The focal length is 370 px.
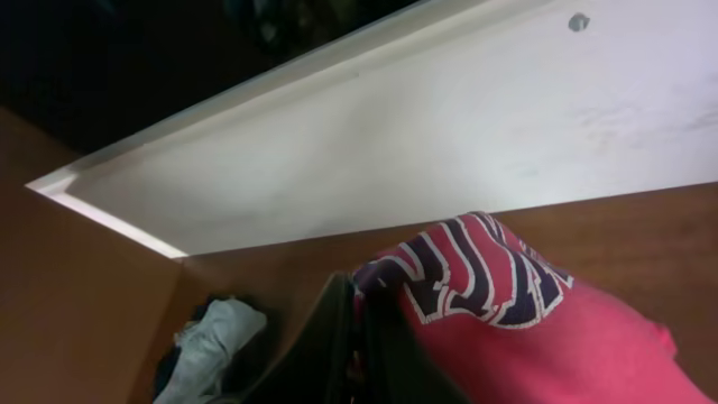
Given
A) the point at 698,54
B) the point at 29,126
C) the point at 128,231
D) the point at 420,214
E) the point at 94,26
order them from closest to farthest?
the point at 698,54 → the point at 420,214 → the point at 94,26 → the point at 29,126 → the point at 128,231

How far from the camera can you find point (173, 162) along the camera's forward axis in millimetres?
673

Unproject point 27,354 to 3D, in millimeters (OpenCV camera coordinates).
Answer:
(-687, 320, 756)

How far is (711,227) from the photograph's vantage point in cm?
49.0

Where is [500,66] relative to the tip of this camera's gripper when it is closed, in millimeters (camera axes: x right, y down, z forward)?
(166, -188, 318)

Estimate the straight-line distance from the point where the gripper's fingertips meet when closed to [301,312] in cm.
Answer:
70.5

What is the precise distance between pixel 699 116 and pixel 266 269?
819 millimetres

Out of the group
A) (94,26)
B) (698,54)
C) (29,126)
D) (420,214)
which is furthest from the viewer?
(29,126)

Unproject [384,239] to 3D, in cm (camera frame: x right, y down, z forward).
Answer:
(5.9, 8.0, 75.6)

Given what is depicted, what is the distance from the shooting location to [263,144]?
59.1cm

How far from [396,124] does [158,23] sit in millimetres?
675

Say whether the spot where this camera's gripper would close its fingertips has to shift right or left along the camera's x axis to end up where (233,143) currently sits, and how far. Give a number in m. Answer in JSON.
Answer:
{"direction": "left", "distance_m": 0.200}

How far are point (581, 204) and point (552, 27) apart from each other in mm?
337

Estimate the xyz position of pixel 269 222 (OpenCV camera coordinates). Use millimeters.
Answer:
(-194, 49, 825)

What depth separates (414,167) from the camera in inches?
23.13

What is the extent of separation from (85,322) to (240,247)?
38.7 centimetres

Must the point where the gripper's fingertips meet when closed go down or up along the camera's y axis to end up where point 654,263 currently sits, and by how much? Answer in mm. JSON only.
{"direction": "down", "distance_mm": 51}

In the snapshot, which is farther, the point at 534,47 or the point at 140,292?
the point at 140,292

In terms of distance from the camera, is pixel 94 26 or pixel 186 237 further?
pixel 186 237

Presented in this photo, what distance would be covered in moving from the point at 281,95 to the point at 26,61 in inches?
26.13

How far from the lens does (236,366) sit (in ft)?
2.296

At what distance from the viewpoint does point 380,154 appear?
0.572 metres

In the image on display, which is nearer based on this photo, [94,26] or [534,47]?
[534,47]

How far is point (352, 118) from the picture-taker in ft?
1.686

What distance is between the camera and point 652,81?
0.401m

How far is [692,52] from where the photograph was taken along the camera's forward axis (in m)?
0.367

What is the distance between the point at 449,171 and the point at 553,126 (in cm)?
16.3
